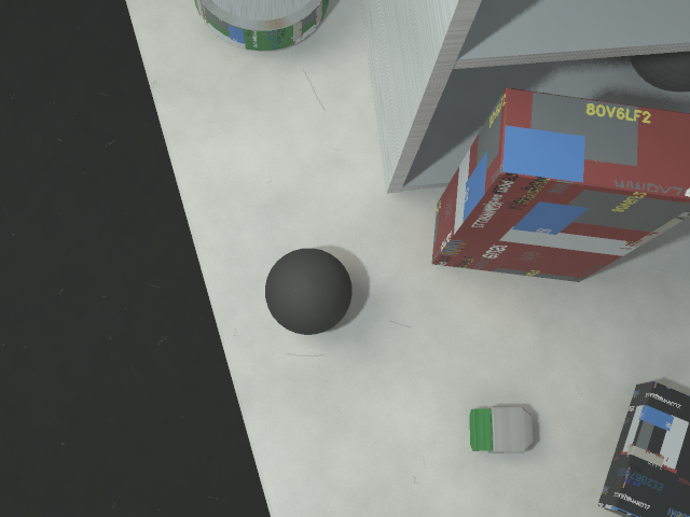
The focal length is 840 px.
If I'm looking through this camera, how far away is the plug at (500,430)?
roughly 463 millimeters
How far would I have to move to get from the surface at (81,287) to the box at (571,184) in a straight line?
roughly 916 millimeters
Which one is closer up, the box at (571,184) or the ball at (308,291)?
the box
Determine whether the surface at (371,8) is located at a distance greater than 1000 millimeters from the camera. True or false?
false
What's the distance from my viewpoint to the surface at (303,422)?
roughly 474 millimeters
What's the distance from my viewpoint to the surface at (81,287)?
roughly 1137 millimeters
From the camera's point of view, is the surface at (618,64) or the surface at (225,451) farther away?
the surface at (225,451)
